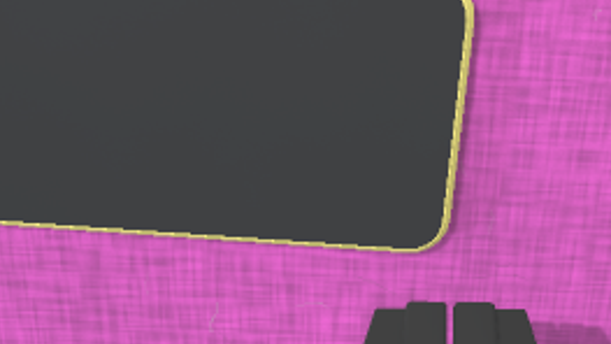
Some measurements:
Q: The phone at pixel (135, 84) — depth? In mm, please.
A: about 221 mm
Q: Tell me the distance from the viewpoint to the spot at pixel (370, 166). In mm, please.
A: about 224 mm
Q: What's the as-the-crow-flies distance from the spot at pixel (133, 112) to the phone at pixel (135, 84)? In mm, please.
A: about 7 mm
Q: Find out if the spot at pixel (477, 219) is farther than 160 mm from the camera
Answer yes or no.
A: yes
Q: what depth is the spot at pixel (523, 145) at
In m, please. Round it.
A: about 0.23 m
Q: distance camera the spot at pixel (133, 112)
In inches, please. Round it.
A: about 9 in
